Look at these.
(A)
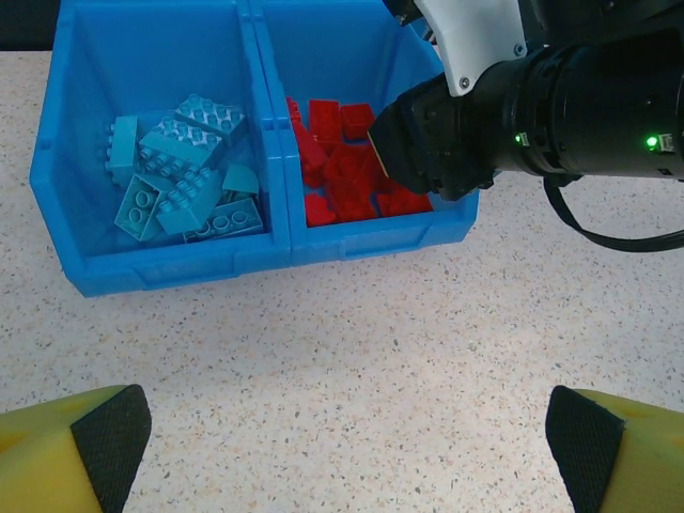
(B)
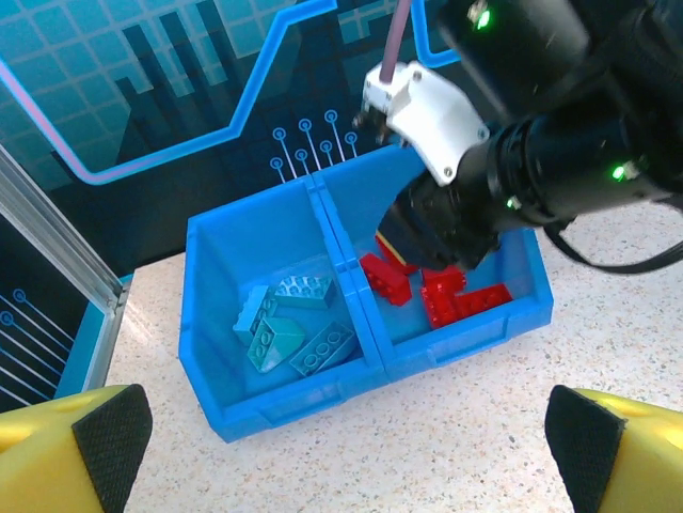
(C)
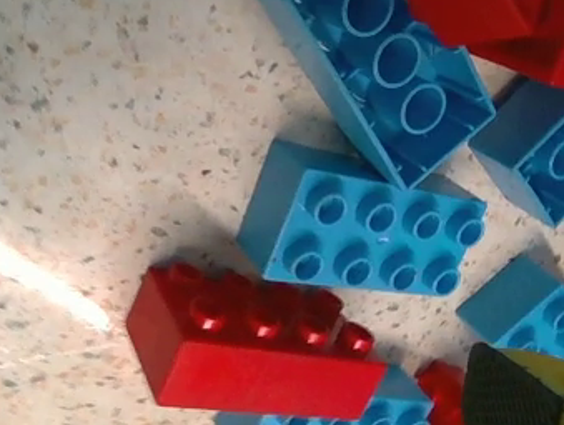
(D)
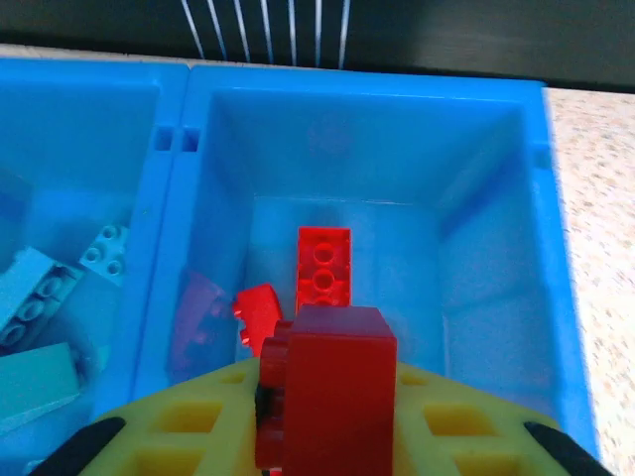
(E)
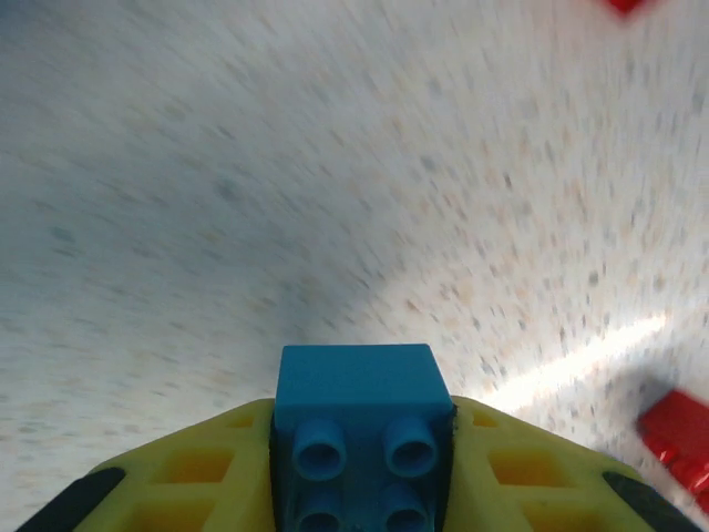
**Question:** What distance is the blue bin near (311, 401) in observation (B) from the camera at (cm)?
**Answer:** It's roughly 35.4 centimeters from the lens.

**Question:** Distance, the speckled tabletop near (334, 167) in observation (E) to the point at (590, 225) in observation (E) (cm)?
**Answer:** That's roughly 9.5 centimeters.

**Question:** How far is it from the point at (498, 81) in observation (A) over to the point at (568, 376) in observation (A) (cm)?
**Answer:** Around 25.1 centimeters.

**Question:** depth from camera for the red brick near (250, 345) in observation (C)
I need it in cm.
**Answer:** I'd estimate 16.1 centimeters.

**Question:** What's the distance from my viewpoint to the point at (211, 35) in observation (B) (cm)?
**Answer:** It's about 47.8 centimeters away.

